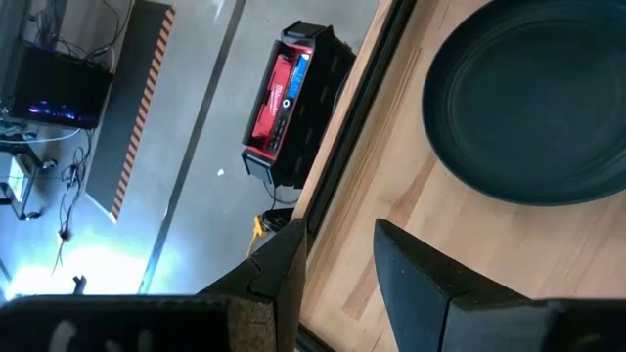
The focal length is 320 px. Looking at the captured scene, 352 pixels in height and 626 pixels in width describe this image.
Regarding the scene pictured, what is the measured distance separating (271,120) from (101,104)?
2.025 metres

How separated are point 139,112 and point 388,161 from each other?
7.308 ft

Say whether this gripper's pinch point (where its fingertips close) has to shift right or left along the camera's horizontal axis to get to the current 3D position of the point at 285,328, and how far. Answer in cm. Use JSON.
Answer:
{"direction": "left", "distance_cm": 1.7}

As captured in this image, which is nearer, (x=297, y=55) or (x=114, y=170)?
(x=297, y=55)

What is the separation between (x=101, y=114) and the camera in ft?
7.878

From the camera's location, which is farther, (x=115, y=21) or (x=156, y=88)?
(x=115, y=21)

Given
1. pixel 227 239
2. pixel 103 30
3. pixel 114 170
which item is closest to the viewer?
pixel 227 239

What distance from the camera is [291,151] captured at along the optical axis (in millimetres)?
1080

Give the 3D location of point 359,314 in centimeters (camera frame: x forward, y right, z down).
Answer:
(37.9, 5.3, 16.3)

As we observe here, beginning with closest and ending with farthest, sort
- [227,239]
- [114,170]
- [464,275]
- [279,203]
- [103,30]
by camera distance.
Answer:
[464,275]
[279,203]
[227,239]
[114,170]
[103,30]

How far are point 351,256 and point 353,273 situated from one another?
0.020 metres

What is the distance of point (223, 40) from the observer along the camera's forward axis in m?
1.764

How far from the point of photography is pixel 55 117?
222.5 cm

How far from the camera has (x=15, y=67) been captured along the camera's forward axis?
6.581ft

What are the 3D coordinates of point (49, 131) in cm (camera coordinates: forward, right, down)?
(277.0, -235.1, -41.7)

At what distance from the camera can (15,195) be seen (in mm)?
2880

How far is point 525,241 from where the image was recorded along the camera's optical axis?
29.9 centimetres

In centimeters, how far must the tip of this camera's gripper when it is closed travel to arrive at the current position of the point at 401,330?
3.7

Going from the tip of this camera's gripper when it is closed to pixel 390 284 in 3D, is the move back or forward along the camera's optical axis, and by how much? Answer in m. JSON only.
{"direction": "back", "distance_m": 0.021}

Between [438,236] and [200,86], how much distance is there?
71.19 inches

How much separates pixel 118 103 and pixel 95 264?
1212mm

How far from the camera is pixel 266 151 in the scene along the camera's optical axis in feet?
3.461

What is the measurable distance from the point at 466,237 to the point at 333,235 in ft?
0.506

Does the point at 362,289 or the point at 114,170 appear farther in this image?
the point at 114,170

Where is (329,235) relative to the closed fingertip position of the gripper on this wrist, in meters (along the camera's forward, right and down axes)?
(0.295, 0.008, 0.053)

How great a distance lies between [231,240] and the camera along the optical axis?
1661 mm

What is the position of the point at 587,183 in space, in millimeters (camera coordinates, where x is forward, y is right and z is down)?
(264, 230, 4)
